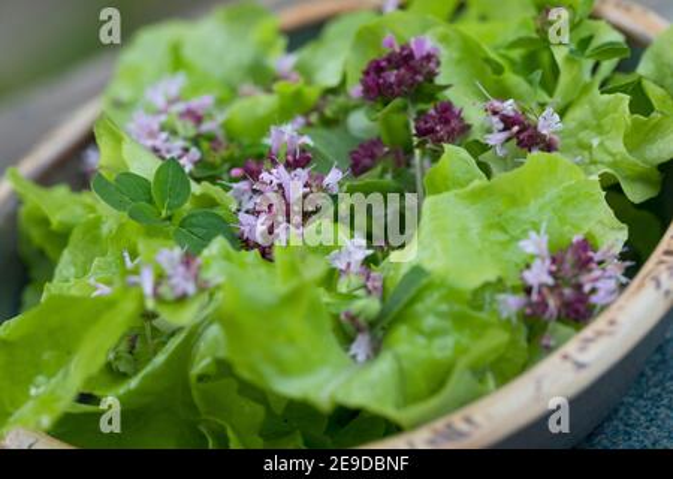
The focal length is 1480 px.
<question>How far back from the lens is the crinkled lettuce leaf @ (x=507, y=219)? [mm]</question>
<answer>The camera is 437 mm from the crinkled lettuce leaf @ (x=507, y=219).</answer>
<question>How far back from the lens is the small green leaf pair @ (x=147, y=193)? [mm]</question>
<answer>The camera is 468 mm from the small green leaf pair @ (x=147, y=193).</answer>
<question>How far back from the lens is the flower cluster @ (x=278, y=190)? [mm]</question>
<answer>The camera is 449 mm from the flower cluster @ (x=278, y=190).</answer>
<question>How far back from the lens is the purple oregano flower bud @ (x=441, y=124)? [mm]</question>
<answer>The camera is 478 mm from the purple oregano flower bud @ (x=441, y=124).</answer>
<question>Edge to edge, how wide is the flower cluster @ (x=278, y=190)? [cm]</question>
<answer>My estimate is 2.8 cm.</answer>
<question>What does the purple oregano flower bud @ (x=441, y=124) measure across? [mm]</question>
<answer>Somewhere near 16 mm.</answer>
